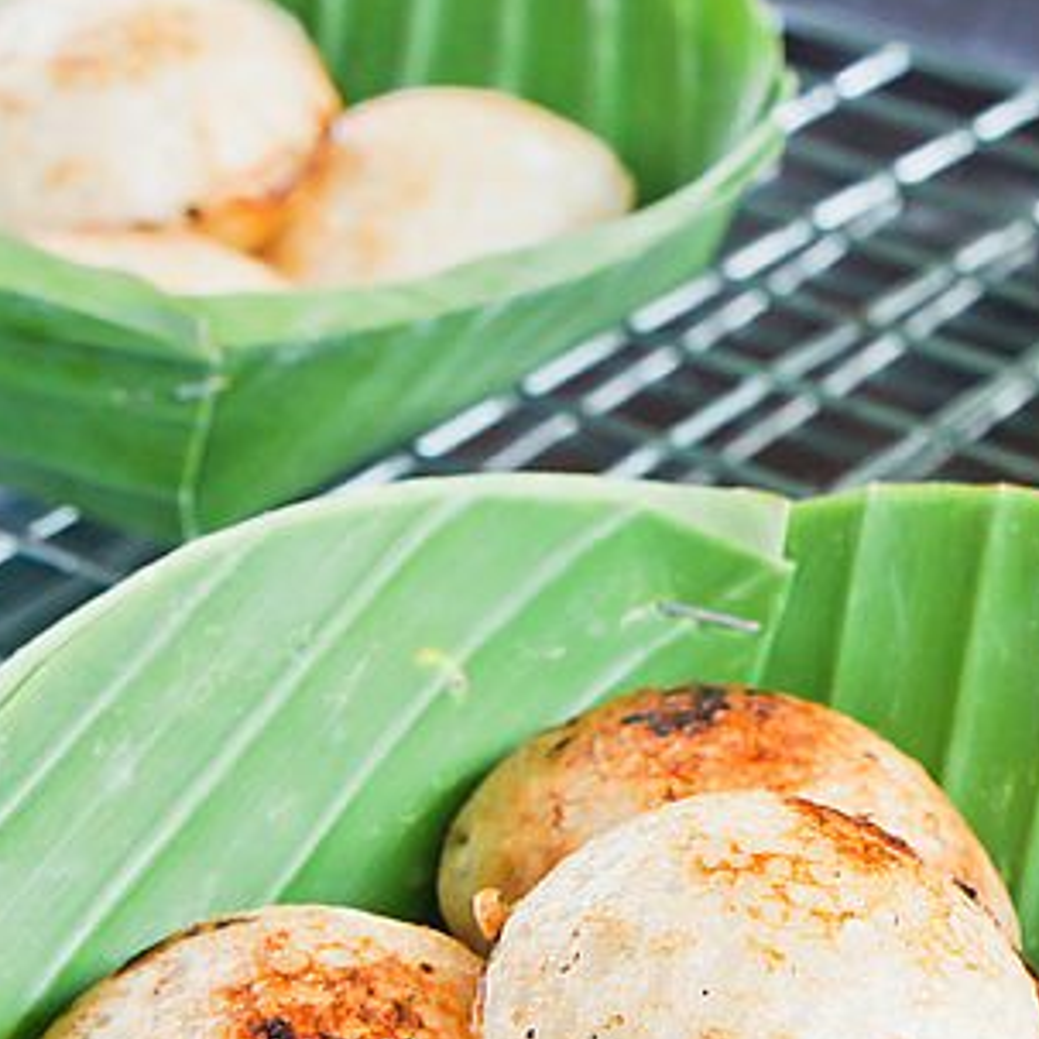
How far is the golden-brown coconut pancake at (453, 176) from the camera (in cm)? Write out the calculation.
Opposite edges: (269, 259), (621, 160)
Actual size ≈ 3.8 cm
Apparent size = √((621 − 269)² + (259 − 160)²) = 366 px
Focal length ≈ 4220 px
Depth = focal length × actual size / apparent size = 4220 × 3.8 / 366 = 43.8 cm
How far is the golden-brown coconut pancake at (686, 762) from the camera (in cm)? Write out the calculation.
Opposite edges: (434, 878), (1003, 875)
Actual size ≈ 4.6 cm
Apparent size = √((1003 − 434)² + (878 − 875)²) = 569 px
Depth = focal length × actual size / apparent size = 4220 × 4.6 / 569 = 34.1 cm
